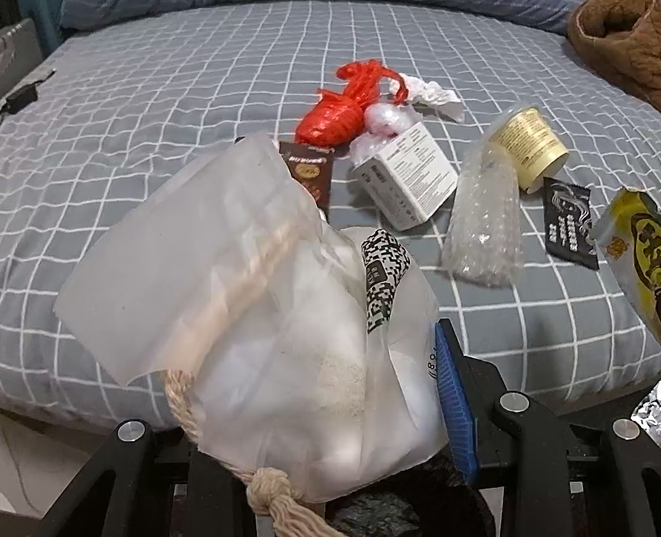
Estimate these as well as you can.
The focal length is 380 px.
[request] distance the spot at pixel (x=233, y=260) and the spot at pixel (x=78, y=395)
Use millimeters.
[reply] 299 millimeters
[request] Relative to the camera, is the spot at pixel (x=574, y=99) farther off than the spot at pixel (x=222, y=297)? (Y/N)
[reply] Y
[request] For this image, determine the depth of the spot at pixel (x=233, y=260). Use millimeters.
[reply] 73 millimeters
[request] How far away from the viewer does the spot at pixel (x=157, y=153) sit? Use millimeters.
[reply] 388 millimeters
[request] Now find how far the spot at pixel (x=574, y=99) is from the spot at pixel (x=264, y=367). Use millimeters.
[reply] 693 millimeters
[request] Okay, the spot at pixel (x=264, y=367) versus the spot at pixel (x=581, y=357): which one's closer to the camera?
[reply] the spot at pixel (x=264, y=367)
